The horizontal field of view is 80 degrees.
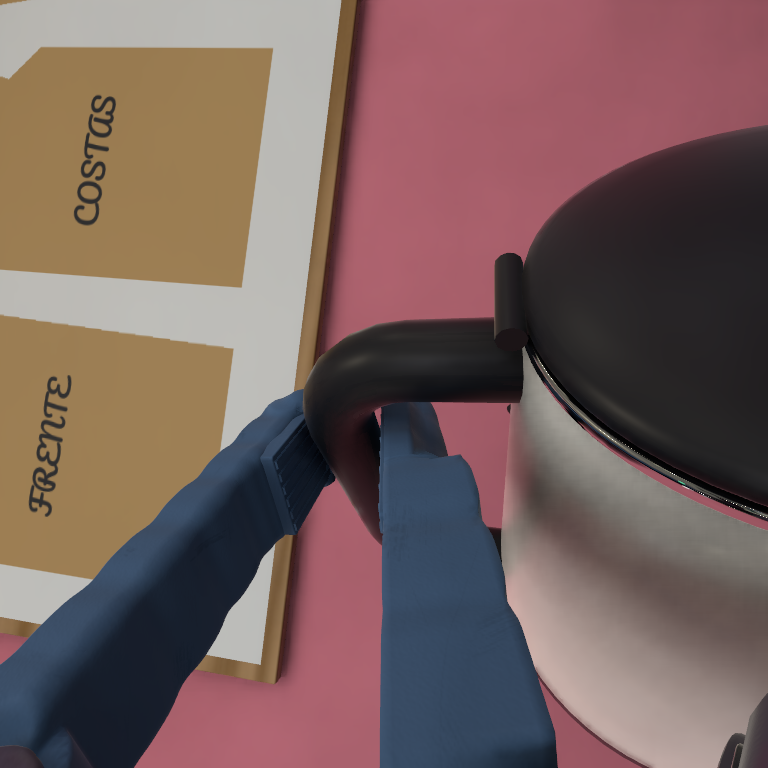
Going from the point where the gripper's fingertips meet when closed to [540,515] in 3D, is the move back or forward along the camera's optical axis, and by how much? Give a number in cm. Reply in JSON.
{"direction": "back", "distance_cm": 6.5}

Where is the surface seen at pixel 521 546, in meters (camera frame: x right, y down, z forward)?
(0.048, 0.056, 0.159)

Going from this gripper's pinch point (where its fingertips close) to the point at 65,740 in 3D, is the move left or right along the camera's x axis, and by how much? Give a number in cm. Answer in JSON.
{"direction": "left", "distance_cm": 5.4}

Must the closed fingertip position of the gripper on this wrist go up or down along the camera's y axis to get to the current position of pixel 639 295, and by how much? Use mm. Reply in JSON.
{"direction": "up", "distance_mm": 29}

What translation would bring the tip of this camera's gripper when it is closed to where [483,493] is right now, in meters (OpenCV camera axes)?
(0.109, 0.110, 0.316)

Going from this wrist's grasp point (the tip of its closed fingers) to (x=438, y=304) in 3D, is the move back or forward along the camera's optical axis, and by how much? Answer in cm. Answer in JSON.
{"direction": "forward", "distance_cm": 34.0}

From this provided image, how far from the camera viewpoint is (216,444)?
53.2cm

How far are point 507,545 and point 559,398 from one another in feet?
0.377

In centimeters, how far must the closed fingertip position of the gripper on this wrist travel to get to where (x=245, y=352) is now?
38.4

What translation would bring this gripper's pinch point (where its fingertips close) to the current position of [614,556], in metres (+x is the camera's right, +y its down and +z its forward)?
(0.050, 0.027, -0.091)

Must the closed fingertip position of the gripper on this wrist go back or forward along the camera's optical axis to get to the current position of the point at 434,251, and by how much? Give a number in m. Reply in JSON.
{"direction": "forward", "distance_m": 0.345}

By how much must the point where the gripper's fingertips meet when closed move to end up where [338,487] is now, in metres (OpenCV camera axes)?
(-0.054, 0.108, 0.336)

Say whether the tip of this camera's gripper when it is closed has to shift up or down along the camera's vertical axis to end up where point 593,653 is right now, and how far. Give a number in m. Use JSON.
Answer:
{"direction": "down", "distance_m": 0.072}

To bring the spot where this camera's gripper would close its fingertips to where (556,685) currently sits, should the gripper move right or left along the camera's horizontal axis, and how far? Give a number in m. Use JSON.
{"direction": "right", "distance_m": 0.071}

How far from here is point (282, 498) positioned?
0.147 meters

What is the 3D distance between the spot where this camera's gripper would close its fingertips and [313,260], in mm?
386

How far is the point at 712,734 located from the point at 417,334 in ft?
0.464

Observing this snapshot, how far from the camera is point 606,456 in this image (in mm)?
88

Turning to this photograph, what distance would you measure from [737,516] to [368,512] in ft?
0.452

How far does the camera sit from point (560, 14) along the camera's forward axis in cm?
54.4
